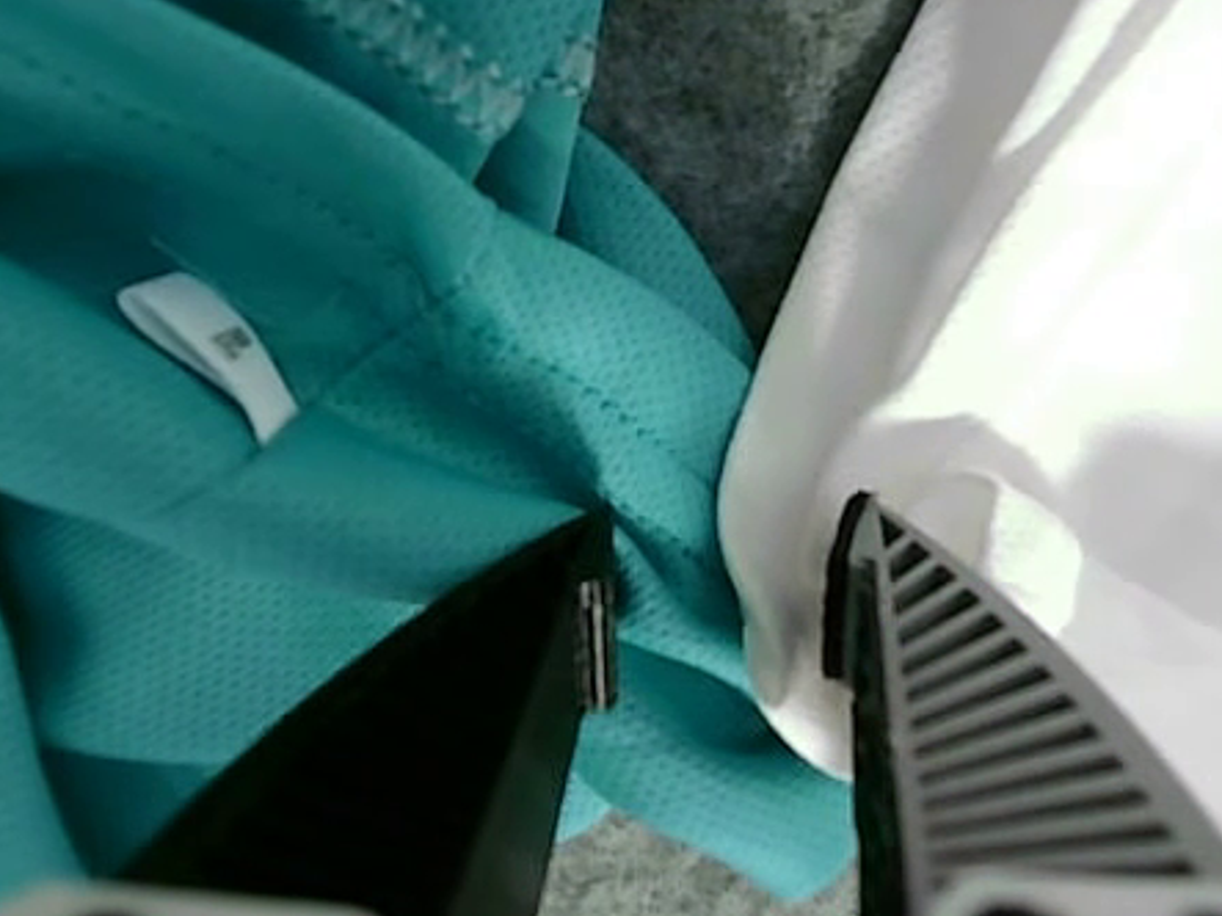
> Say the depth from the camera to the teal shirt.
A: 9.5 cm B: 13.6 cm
A
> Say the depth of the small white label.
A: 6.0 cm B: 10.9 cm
B
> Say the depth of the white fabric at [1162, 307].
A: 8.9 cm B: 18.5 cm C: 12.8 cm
C
